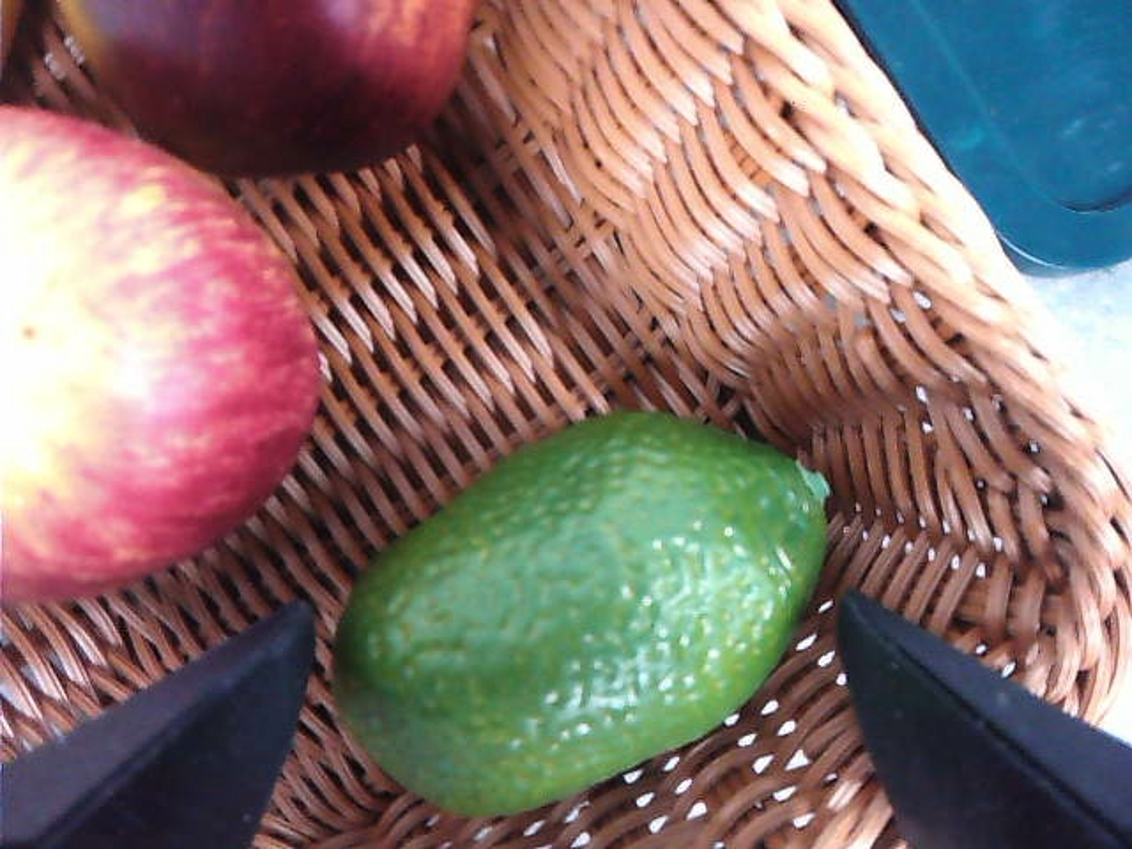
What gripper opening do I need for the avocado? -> 0.05 m or so.
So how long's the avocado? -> It measures roughly 0.09 m.
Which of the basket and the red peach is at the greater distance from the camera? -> The basket, it's more distant.
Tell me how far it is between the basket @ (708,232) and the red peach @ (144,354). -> Roughly 0.09 m in a straight line.
